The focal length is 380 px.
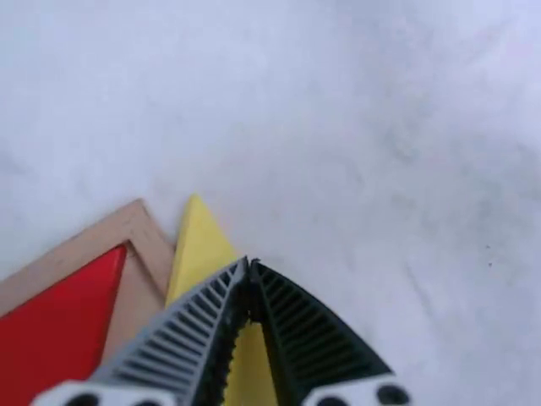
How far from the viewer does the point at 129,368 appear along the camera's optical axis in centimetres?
8.1

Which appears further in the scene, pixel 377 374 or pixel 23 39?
pixel 23 39

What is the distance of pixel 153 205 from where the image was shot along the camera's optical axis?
0.128m

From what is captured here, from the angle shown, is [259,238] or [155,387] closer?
[155,387]

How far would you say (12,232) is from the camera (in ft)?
0.404

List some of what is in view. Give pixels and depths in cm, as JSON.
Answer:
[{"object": "white table", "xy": [380, 127], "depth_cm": 13.7}, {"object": "square wooden tray", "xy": [144, 228], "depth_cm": 12.5}]

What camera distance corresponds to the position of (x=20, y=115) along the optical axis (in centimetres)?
12.6

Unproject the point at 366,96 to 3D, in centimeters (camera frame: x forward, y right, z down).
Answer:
(13.7, 3.4, -3.9)

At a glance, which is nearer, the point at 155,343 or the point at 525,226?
the point at 155,343

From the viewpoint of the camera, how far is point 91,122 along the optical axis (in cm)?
12.8

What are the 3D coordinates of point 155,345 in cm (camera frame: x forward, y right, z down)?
(8.8, -2.7, 3.2)

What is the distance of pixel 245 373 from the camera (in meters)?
0.121

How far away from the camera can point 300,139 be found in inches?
5.29

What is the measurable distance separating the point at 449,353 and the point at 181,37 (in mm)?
144

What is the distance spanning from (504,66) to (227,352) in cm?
13.8

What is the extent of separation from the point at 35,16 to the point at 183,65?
0.168 ft

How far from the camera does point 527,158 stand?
0.459 ft

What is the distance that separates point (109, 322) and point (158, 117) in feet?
0.228
